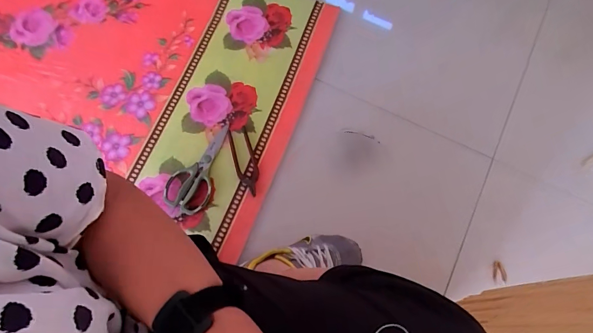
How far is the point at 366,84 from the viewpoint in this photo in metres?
1.627

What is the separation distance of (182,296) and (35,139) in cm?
15.1

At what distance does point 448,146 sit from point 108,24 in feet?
2.872

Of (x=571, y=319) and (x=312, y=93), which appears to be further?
(x=312, y=93)

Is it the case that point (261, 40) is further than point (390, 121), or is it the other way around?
point (261, 40)

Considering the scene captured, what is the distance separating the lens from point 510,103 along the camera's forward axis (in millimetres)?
823

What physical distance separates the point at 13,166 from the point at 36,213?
34mm

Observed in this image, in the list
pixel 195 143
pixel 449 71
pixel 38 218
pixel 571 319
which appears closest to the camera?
pixel 38 218

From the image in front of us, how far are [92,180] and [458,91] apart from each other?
5.151ft

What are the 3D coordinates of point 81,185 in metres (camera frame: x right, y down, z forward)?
(-0.162, 0.014, 0.265)

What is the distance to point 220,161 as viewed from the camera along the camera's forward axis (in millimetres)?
774

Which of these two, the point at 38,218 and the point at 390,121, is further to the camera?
the point at 390,121

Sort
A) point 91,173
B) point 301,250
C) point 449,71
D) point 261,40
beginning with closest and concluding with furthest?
point 91,173 < point 301,250 < point 261,40 < point 449,71

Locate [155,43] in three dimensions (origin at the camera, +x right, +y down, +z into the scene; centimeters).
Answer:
(-34.7, -30.4, 87.0)

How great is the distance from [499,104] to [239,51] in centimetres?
63.8

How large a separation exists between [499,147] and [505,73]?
2.641ft

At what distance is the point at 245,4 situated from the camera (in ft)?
3.106

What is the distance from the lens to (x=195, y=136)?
798 mm

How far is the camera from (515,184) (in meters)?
0.831

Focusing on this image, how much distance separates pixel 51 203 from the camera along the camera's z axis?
24.1 centimetres

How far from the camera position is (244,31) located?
3.091ft

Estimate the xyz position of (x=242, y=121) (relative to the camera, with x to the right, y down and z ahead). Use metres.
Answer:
(-0.128, -0.106, 0.829)

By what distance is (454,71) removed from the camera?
155.8 centimetres
